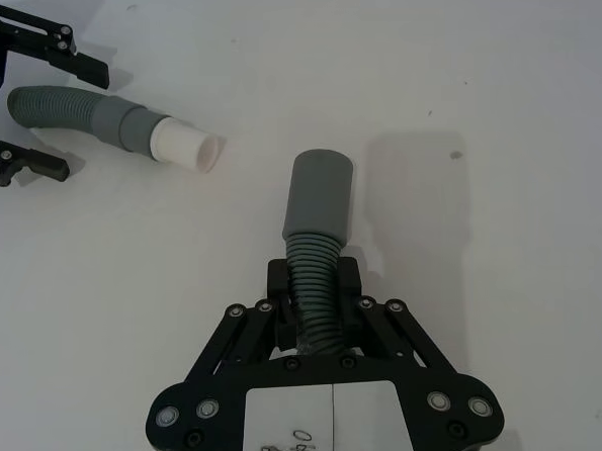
checking depth order, point column 488, row 147 or point column 455, row 401 nearer the camera?
[1] point column 488, row 147 [2] point column 455, row 401
2
Tell me how far into the scene point column 545, row 323 sits, measured from the camera.
[1] 22 cm [2] 7 cm [3] 10 cm [4] 15 cm
4
As seen in the photo, which lies farther from the camera: point column 75, row 233 or point column 126, row 388?
[1] point column 75, row 233 [2] point column 126, row 388
1
Measure point column 545, row 323 to point column 455, row 401, straight line.
[1] 7 cm [2] 15 cm [3] 2 cm [4] 3 cm
1
Could you estimate how far point column 119, row 410 is from the camera?
[1] 7 cm [2] 17 cm [3] 11 cm
2
From where this photo was taken, how far away is point column 85, row 401?
[1] 33 cm [2] 17 cm
2
how far away is point column 85, row 401 from point column 488, row 147
[1] 12 cm [2] 21 cm
2
